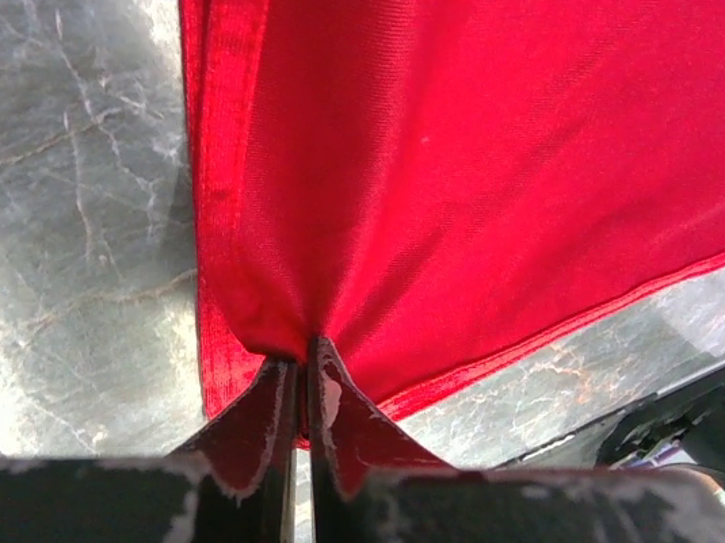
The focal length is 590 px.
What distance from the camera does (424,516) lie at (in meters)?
0.032

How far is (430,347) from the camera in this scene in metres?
0.194

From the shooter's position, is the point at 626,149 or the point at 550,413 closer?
the point at 626,149

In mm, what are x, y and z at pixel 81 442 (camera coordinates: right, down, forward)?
(-70, 43, 139)

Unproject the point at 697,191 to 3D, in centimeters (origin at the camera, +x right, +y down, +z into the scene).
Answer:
(11.9, -2.9, 22.0)

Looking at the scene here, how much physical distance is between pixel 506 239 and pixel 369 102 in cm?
7.7

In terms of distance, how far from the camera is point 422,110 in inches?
4.77

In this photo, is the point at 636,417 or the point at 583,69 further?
the point at 636,417

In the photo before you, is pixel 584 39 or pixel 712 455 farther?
pixel 712 455

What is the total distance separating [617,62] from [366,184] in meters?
0.070

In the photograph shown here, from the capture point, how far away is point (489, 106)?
133 mm

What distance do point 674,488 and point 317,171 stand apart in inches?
3.64

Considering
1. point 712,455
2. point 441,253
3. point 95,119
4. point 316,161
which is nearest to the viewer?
point 95,119

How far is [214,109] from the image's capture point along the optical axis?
97mm

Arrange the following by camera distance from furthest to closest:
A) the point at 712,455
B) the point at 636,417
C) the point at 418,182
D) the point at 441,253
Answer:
the point at 712,455 > the point at 636,417 > the point at 441,253 > the point at 418,182

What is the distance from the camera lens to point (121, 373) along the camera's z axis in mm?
130

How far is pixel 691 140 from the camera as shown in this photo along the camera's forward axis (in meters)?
0.190

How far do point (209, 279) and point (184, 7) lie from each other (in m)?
0.056

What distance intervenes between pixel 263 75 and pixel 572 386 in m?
0.257

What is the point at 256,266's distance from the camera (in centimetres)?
12.6

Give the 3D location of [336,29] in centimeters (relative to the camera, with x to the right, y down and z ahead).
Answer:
(-0.4, -4.0, 9.8)

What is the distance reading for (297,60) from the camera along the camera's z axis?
0.098 meters

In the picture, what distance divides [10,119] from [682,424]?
18.78 inches
